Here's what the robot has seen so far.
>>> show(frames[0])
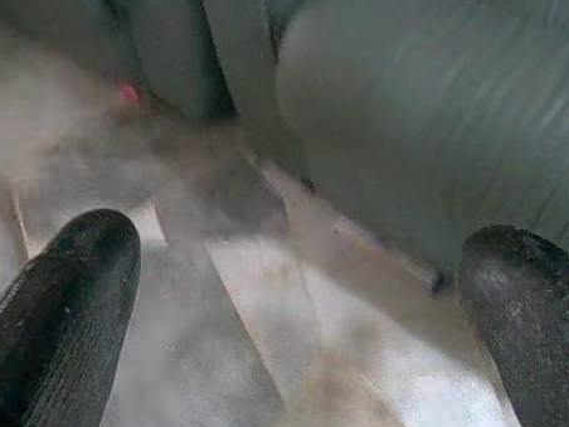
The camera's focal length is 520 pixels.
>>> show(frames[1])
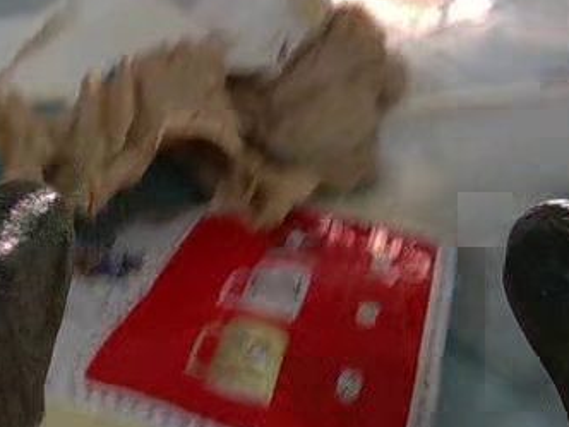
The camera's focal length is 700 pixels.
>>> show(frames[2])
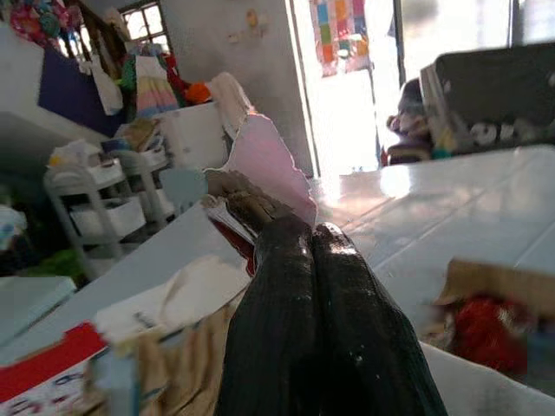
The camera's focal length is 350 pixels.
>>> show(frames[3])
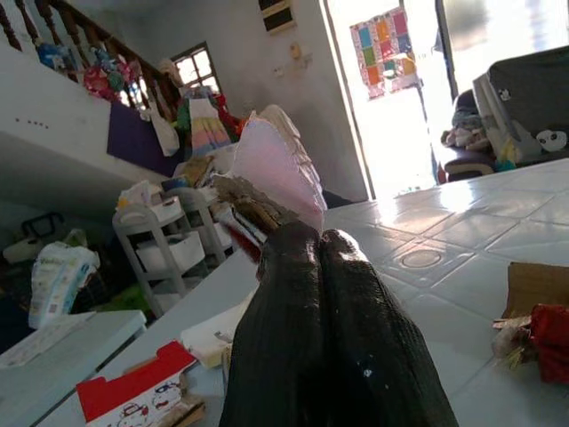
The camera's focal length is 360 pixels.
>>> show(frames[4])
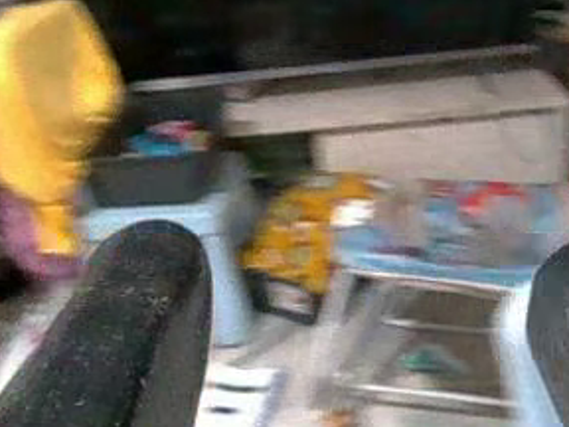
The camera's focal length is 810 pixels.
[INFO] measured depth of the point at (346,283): 118 cm
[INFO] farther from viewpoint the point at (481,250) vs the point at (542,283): the point at (481,250)
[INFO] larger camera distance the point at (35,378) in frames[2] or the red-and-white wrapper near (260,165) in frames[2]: the point at (35,378) in frames[2]
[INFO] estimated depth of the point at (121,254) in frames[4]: 8 cm
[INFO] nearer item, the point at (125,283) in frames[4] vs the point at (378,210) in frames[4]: the point at (125,283) in frames[4]
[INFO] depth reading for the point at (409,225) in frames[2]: 48 cm
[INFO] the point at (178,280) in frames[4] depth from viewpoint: 8 cm
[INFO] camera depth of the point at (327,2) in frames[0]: 60 cm
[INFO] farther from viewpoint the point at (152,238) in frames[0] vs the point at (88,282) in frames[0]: the point at (152,238) in frames[0]
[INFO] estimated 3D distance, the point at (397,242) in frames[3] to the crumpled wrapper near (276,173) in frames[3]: 47 cm
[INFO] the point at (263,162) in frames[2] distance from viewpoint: 11 cm
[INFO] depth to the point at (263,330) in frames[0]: 84 cm
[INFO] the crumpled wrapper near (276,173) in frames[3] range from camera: 12 cm
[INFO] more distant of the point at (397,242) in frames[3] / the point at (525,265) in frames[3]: the point at (397,242) in frames[3]
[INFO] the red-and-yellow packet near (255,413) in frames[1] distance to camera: 15 cm
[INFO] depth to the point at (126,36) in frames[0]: 95 cm
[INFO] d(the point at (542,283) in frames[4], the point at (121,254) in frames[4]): 5 cm
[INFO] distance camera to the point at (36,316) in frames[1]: 8 cm
